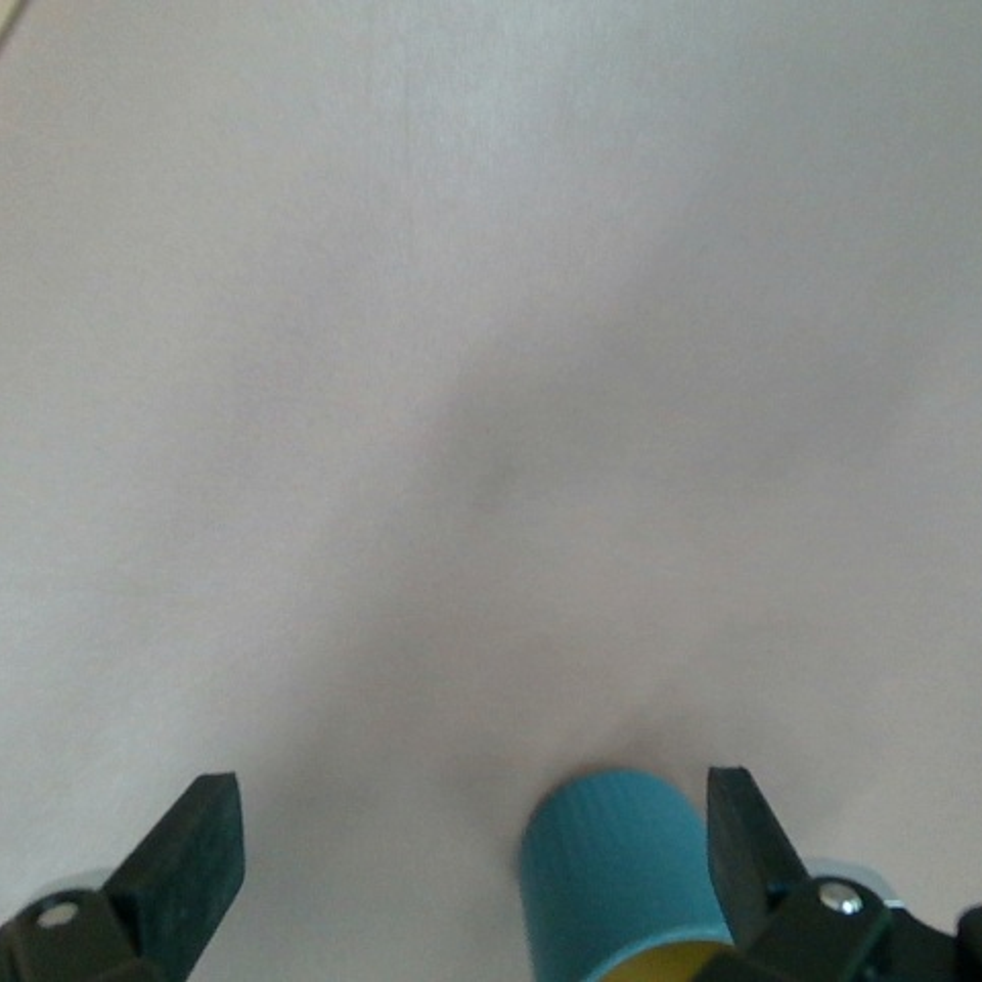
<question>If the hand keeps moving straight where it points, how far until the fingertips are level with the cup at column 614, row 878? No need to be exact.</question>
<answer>roughly 0.06 meters</answer>
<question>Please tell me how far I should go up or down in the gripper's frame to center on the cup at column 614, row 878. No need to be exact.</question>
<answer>0.06 meters down</answer>
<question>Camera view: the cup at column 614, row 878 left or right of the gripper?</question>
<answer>right</answer>
